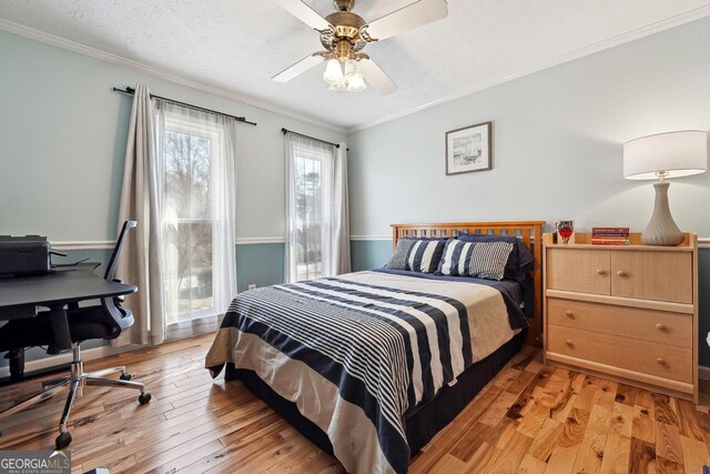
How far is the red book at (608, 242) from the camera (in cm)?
214.1
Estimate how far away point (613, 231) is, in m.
2.137
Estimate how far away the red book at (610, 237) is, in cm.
214.1
